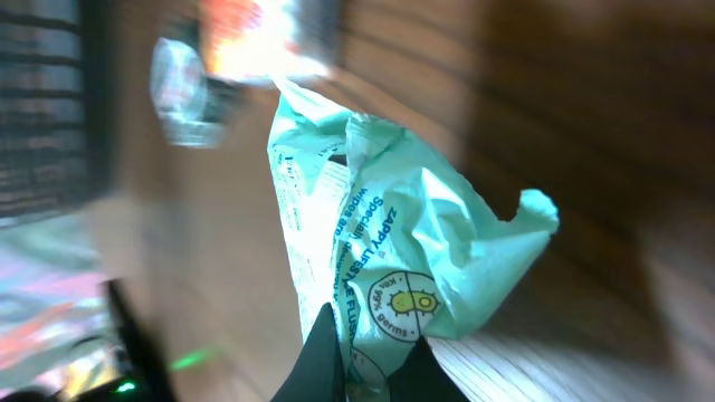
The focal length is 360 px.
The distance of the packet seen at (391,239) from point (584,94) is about 8 cm.
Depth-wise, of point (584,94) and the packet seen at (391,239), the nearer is the packet seen at (391,239).
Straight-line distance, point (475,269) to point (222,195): 24 cm.
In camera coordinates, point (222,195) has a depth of 28 cm.
